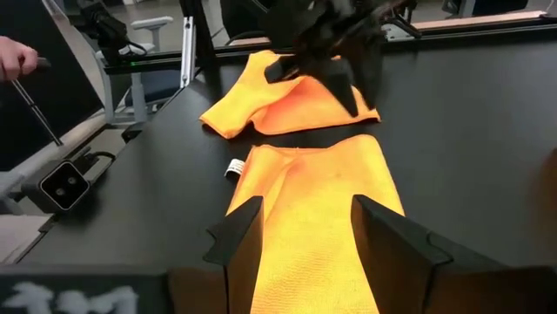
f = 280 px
### I want to know the distance between the gripper fingertips and the cloth at <306, 180>.
a: 30.8 inches
b: 7.5 inches
c: 15.2 inches
b

### How far forward is the white label at <237, 164>, measured from the fingertips along where the gripper points?
a: 8.3 inches
b: 4.4 inches
c: 15.6 inches
a

### The white label at <237, 164>, relative to the gripper: left side or right side?
a: right
b: left
b

